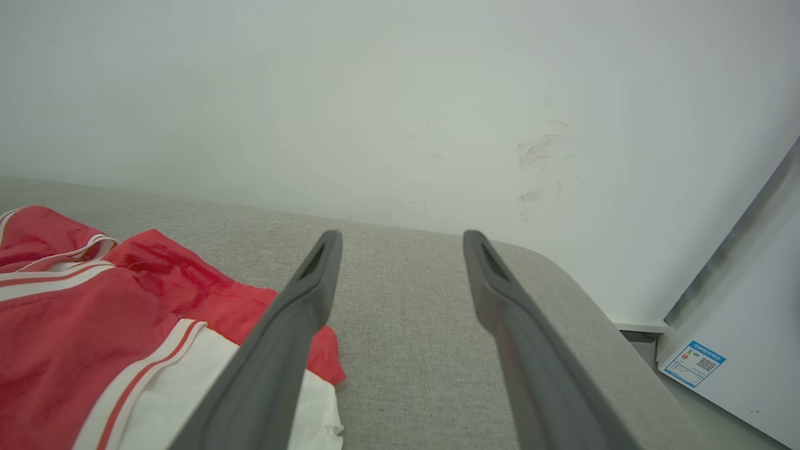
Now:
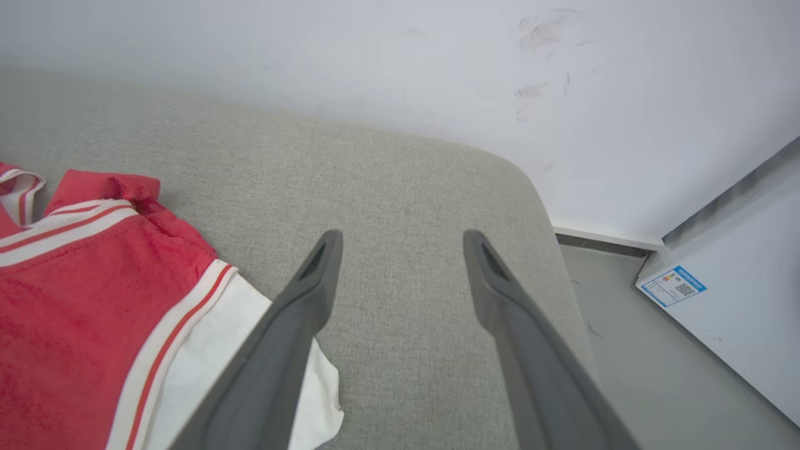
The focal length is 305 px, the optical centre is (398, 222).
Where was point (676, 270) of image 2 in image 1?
[691, 345]
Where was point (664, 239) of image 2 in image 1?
[665, 320]
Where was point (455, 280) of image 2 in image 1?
hidden
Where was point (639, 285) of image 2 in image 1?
[661, 369]
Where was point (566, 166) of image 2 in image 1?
[568, 258]
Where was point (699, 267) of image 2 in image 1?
[712, 338]
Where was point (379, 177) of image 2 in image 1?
[446, 265]
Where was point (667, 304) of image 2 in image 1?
[695, 383]
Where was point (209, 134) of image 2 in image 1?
[288, 235]
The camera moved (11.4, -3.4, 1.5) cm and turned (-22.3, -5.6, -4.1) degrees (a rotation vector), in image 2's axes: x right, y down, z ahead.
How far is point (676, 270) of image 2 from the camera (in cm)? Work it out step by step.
Match in image 1: (691, 345)
Lens distortion: too large to triangulate
Estimated depth: about 67.9 cm
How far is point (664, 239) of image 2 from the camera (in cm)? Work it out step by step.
Match in image 1: (665, 320)
Lens distortion: too large to triangulate
Estimated depth: about 79.8 cm
